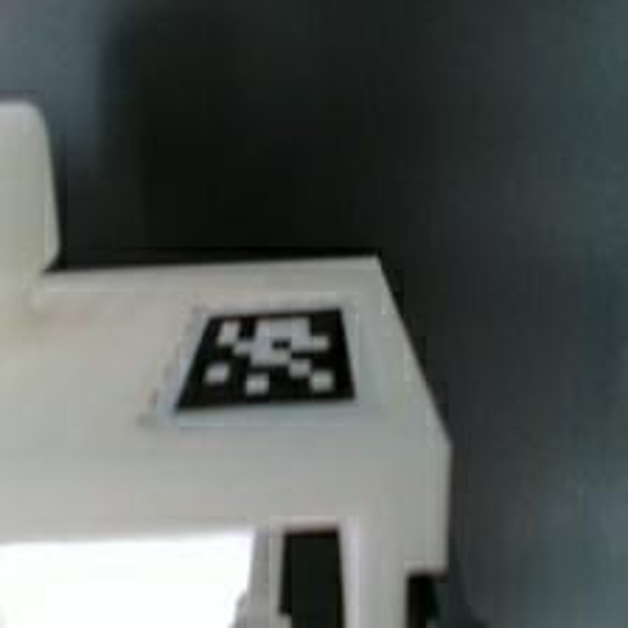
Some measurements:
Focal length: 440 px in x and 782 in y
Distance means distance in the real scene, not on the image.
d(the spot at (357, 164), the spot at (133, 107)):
4cm
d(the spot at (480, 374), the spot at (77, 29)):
9cm
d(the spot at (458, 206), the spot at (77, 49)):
8cm
